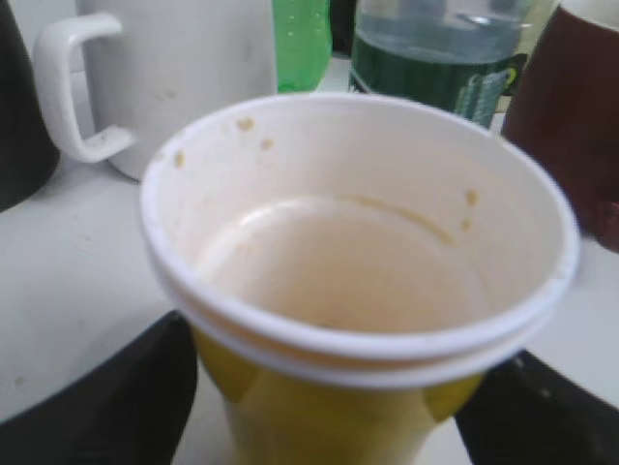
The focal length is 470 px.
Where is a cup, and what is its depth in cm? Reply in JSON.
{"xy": [168, 62], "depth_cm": 19.0}
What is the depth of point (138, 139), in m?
0.209
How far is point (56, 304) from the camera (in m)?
0.162
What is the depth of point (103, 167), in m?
0.230
